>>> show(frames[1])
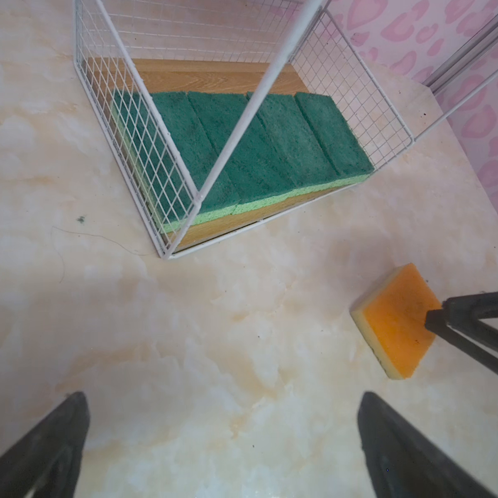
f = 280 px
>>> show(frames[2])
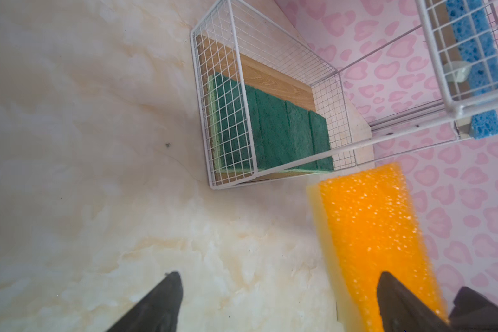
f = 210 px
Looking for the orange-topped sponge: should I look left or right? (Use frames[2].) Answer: Right.
